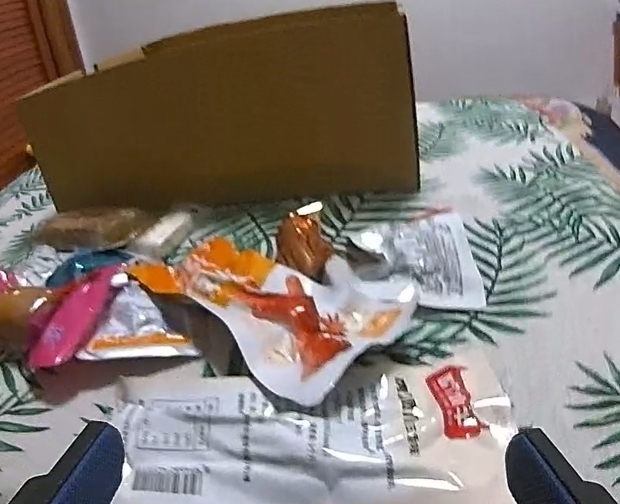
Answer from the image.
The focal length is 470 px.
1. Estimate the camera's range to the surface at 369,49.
27.1 cm
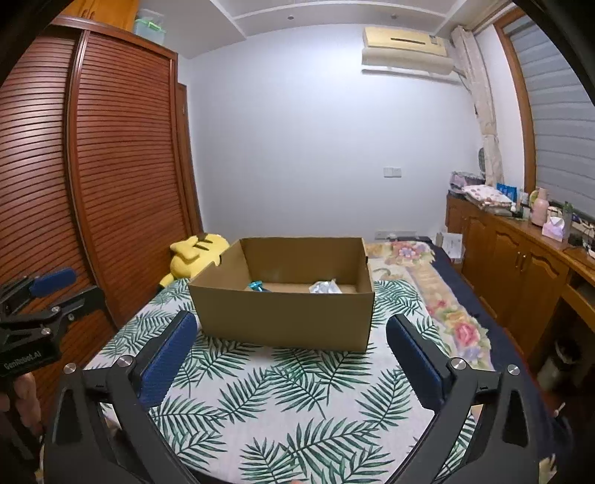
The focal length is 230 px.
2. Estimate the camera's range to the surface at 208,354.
36.0 cm
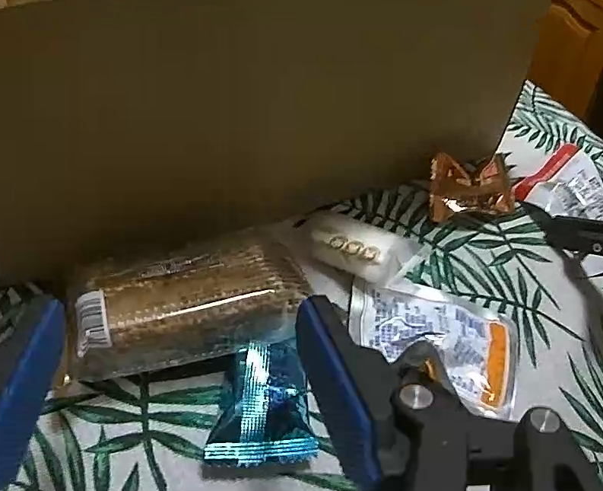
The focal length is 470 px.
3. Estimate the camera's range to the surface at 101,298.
15.0 cm
